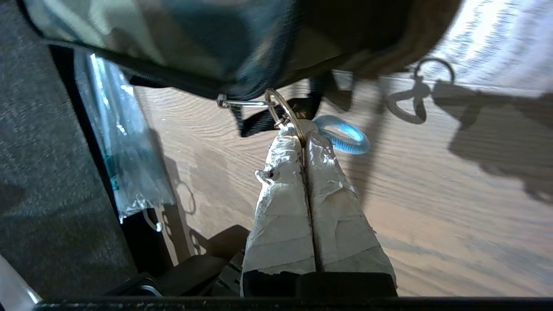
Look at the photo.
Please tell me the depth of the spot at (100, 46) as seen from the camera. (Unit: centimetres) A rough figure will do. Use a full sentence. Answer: Seen from the camera, the spot at (100, 46) lies at a depth of 21 cm.
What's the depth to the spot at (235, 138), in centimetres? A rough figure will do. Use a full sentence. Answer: The spot at (235, 138) is at a depth of 43 cm.
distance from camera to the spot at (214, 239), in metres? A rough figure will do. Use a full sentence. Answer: Relative to the camera, the spot at (214, 239) sits at a depth of 0.63 m.
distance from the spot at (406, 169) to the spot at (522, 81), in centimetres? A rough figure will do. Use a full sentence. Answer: The Euclidean distance from the spot at (406, 169) to the spot at (522, 81) measures 11 cm.
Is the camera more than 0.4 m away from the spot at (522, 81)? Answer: no
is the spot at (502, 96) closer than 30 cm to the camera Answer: yes
